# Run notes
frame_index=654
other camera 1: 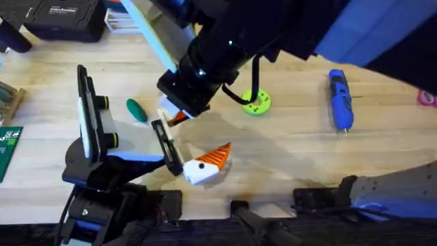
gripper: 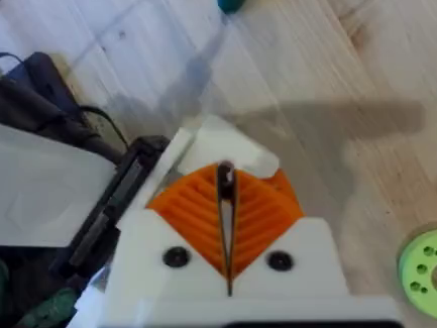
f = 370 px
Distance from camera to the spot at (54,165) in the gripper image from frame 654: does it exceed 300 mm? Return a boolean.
false
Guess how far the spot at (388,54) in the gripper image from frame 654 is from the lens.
358 mm
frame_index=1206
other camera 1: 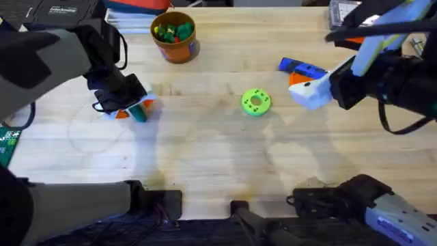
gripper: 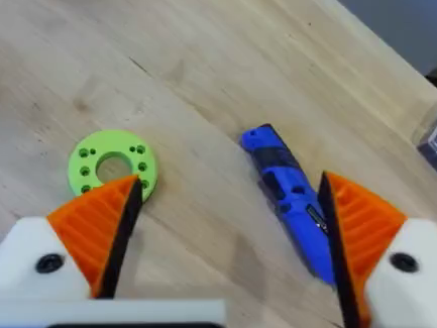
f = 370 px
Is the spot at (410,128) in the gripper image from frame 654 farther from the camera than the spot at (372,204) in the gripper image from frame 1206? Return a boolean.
true
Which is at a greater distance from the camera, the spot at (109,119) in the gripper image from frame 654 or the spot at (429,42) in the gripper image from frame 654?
the spot at (109,119) in the gripper image from frame 654
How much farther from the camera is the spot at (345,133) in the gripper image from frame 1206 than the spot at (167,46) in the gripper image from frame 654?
120 mm
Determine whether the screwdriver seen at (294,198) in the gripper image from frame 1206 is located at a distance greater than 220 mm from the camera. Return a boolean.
true
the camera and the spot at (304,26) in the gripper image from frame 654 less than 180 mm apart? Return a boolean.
false
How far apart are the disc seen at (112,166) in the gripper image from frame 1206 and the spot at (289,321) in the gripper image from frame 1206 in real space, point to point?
264 mm
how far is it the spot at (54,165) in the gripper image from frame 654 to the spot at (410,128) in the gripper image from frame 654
326 mm
